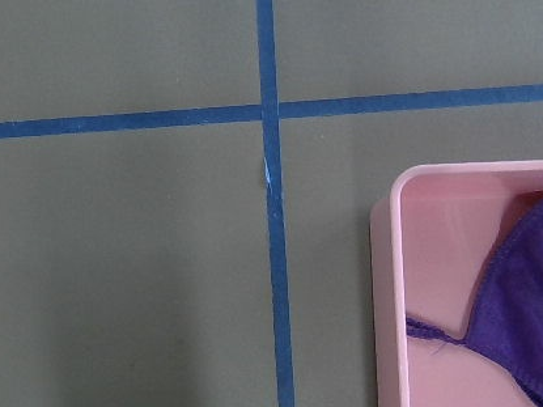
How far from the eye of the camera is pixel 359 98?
0.38 metres

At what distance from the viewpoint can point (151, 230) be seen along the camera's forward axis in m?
0.37

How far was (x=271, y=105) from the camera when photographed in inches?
14.89

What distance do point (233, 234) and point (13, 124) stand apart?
0.512 ft

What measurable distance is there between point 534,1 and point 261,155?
18.9 centimetres

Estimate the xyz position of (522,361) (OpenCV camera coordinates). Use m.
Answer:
(0.147, 0.093, 0.366)

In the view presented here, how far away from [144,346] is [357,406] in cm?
13.6

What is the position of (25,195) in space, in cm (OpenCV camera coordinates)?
(-15.5, -0.5, 37.2)

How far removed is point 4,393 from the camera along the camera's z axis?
366mm

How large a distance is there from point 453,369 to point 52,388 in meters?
0.25

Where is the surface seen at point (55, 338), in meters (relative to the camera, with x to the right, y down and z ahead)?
(-0.135, 0.085, 0.369)

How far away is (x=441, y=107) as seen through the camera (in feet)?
1.25

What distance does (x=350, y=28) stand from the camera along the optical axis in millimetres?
381

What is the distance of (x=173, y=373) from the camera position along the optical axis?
14.55 inches

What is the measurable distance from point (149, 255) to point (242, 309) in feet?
0.22

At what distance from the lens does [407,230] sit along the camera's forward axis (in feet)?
1.23

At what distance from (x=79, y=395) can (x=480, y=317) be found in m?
0.25

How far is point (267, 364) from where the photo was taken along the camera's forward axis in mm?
371
